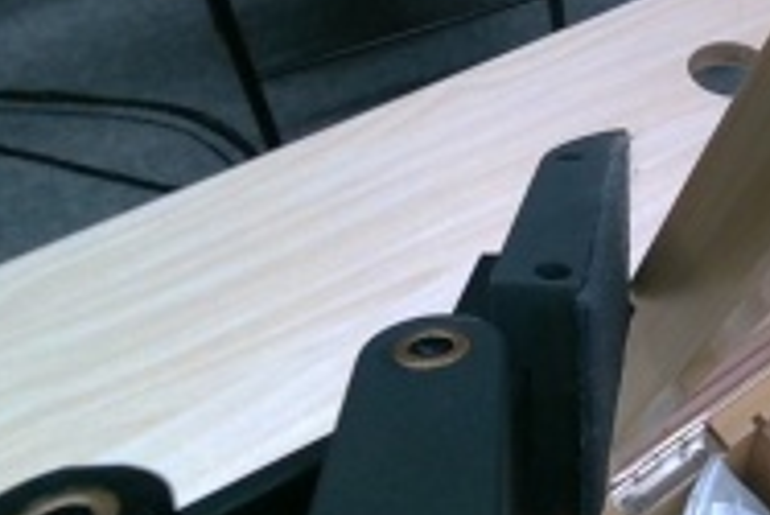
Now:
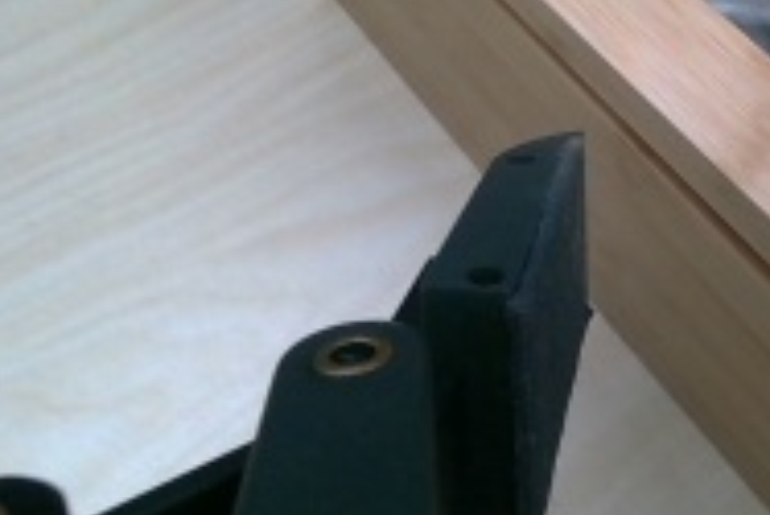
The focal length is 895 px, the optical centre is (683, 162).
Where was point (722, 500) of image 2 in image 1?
out of view
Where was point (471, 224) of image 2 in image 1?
on the gripper
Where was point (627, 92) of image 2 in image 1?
out of view
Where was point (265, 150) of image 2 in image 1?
out of view
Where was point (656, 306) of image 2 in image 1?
out of view
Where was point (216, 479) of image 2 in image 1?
on the gripper
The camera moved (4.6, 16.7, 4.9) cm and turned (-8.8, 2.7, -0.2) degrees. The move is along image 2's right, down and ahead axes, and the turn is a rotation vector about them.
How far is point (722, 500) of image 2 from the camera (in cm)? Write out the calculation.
Same point in image 1: out of view, so can't triangulate
Depth by eye: about 20.0 cm
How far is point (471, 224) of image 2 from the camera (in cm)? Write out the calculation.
Same point in image 1: it moves with the camera, so can't triangulate
Depth by eye: about 8.3 cm
